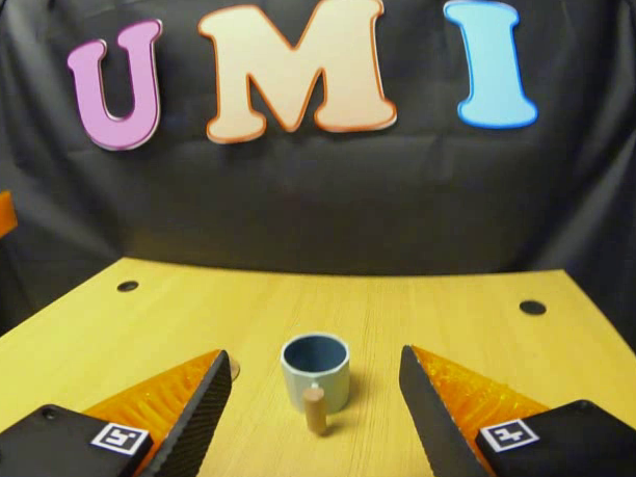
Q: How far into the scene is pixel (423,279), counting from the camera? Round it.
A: 67 centimeters
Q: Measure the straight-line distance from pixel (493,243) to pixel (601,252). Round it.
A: 30 centimeters
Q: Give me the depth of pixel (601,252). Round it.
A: 57 centimeters
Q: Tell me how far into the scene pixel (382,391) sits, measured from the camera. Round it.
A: 40 centimeters
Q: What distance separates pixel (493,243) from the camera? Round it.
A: 64 centimeters
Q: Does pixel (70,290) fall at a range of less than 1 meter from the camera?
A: Yes
